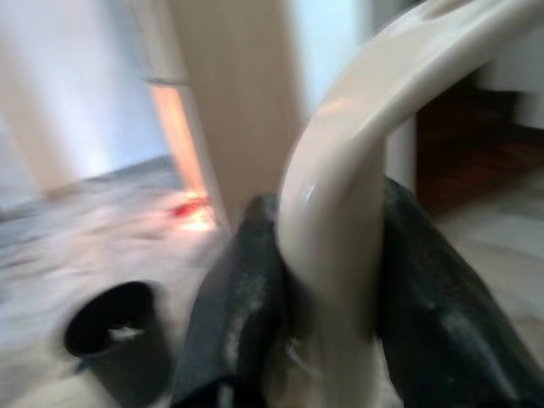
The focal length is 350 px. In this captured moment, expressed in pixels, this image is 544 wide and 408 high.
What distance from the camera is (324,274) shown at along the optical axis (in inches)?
2.50

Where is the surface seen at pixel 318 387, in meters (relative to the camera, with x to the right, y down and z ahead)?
(0.010, 0.040, 0.073)

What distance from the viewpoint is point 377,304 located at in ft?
0.227

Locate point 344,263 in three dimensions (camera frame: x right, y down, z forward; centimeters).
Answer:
(1.3, 1.2, 6.3)

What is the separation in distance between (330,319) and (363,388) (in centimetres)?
2.4

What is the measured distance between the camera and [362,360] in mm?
76

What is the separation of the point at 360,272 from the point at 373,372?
0.029m

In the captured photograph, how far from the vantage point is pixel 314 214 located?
0.195 feet

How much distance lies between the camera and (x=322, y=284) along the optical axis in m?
0.065

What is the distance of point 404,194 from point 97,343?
3.527 feet

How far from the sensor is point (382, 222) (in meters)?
0.065

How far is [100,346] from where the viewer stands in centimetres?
94.0

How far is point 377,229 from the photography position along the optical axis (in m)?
0.063

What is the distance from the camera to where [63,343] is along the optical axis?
83.9 centimetres

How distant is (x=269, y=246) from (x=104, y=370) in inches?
37.28

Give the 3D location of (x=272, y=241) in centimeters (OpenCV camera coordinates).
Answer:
(0.0, 0.8, 6.6)

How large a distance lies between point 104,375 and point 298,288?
963 mm
